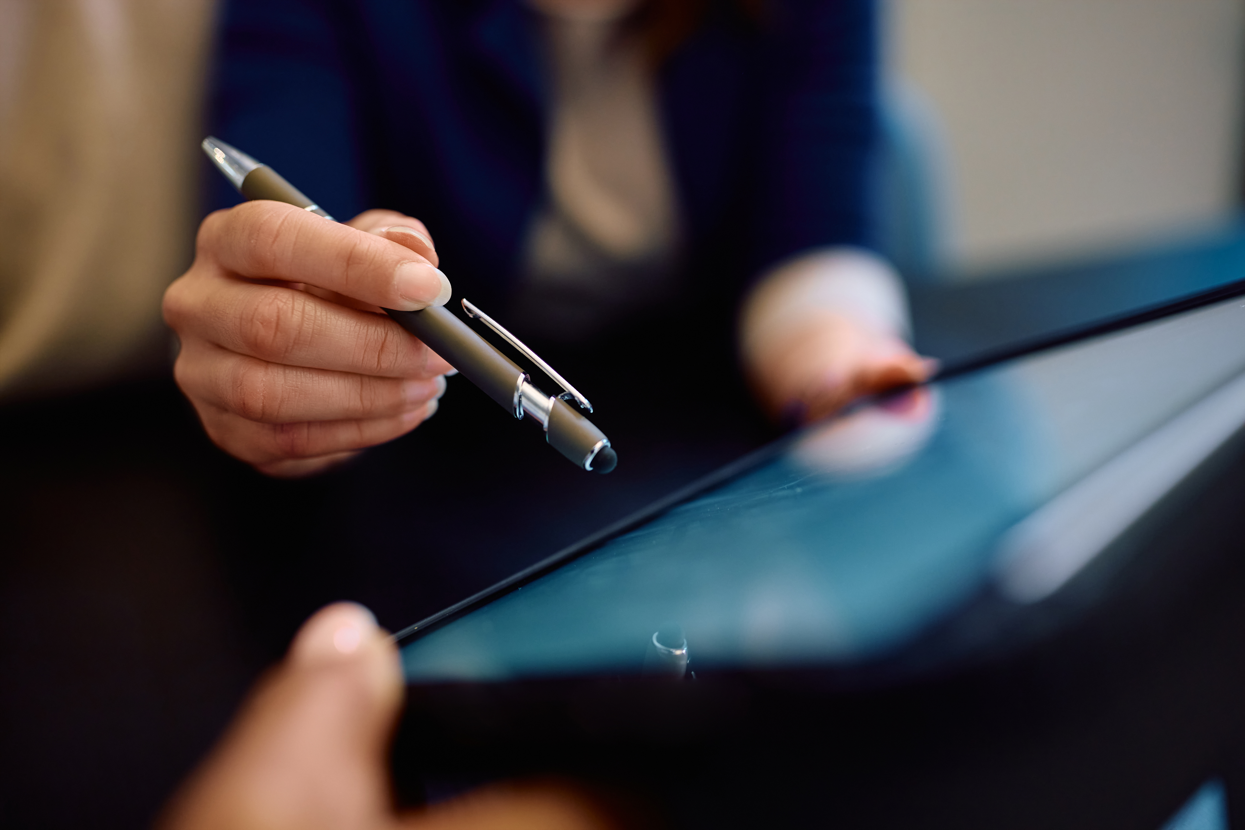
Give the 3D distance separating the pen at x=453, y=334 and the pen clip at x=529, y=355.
2.0cm
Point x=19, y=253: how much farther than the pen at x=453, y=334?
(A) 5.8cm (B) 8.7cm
(B) 8.7cm
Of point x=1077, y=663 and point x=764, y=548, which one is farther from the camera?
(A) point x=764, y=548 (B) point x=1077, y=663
(A) point x=764, y=548
